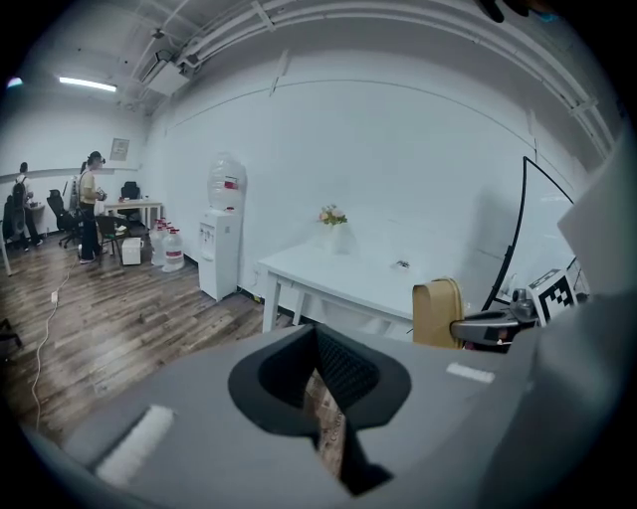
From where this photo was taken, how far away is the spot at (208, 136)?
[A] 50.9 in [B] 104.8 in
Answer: A
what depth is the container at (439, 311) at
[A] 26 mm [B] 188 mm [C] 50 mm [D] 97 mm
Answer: B
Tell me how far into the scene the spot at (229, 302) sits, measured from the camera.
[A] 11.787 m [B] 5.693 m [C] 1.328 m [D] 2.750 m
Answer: C
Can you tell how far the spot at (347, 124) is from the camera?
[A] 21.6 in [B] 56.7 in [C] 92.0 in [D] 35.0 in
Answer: D
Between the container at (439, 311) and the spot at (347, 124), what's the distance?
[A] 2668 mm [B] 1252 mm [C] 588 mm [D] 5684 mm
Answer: B
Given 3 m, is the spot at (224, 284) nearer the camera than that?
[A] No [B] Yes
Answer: B
